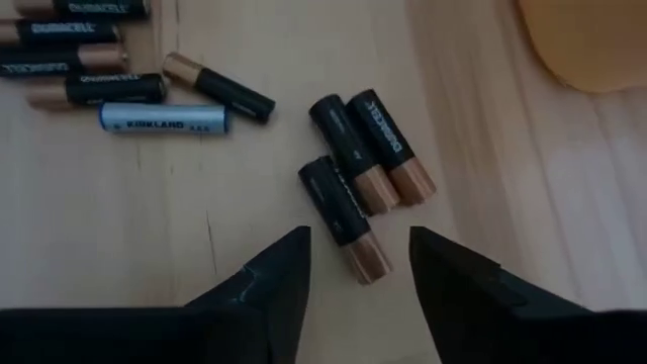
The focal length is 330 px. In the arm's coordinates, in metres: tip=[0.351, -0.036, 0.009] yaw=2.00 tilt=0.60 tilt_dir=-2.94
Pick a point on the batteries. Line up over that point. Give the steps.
Batteries: at (349, 163)
Spot straight below the gripper: (353, 241)
Gap right in the image ≈ -0.001 m
Gap up in the image ≈ 0.028 m
Image right, in the arm's axes = (cos(yaw), sin(yaw)) = (cos(2.00), sin(2.00)) = (-0.416, 0.909)
Image up, in the arm's axes = (-sin(yaw), cos(yaw)) = (-0.909, -0.416)
Move = gap right × image right + gap up × image up = -0.001 × (-0.416, 0.909) + 0.028 × (-0.909, -0.416) = (-0.025, -0.013) m
Goal = tip + move = (0.351, -0.036) + (-0.025, -0.013) = (0.326, -0.049) m
Length of the move = √((-0.025)² + (-0.013)²) = 0.028 m
Lined up before the move (within 0.02 m)? 0.028 ≥ 0.02, so no
